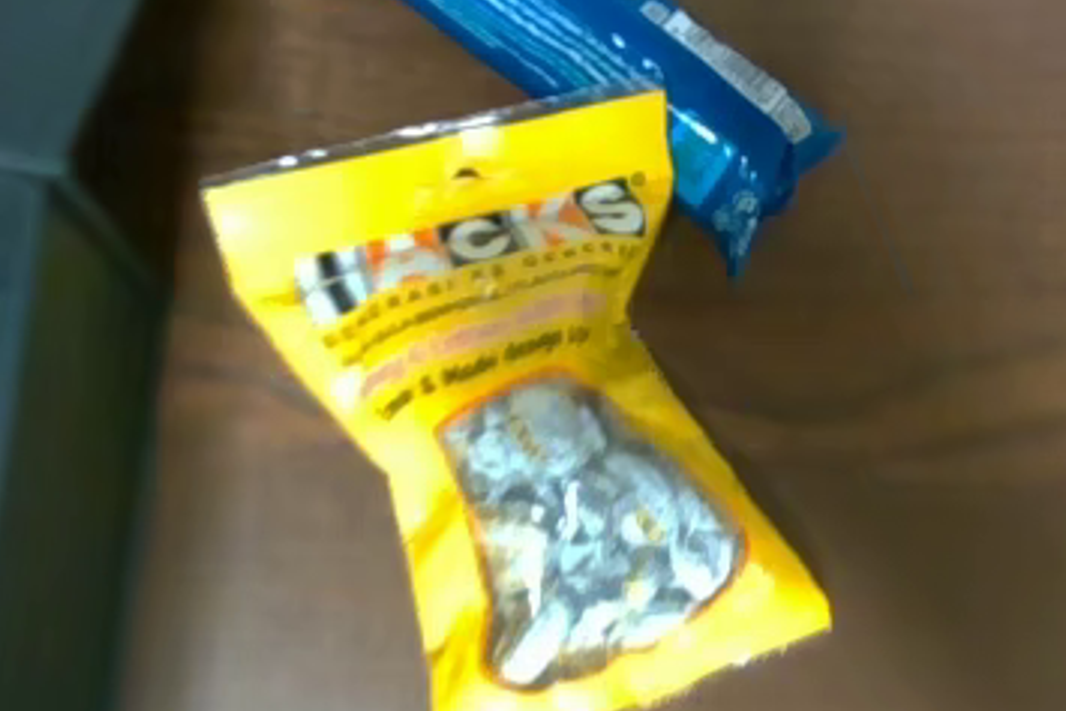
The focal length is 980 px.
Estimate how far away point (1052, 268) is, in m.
0.316
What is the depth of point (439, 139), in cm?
23.6
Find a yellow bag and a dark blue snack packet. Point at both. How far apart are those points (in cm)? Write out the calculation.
Yellow bag: at (436, 247), depth ≈ 23.8 cm
Dark blue snack packet: at (545, 7), depth ≈ 24.9 cm
Difference across the image ≈ 6.9 cm
Depth difference = 24.9 - 23.8 = 1.1 cm
Total distance = √(difference across the image² + depth difference²) = √(6.9² + 1.1²) = 7.0 cm
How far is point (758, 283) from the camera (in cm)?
29.4
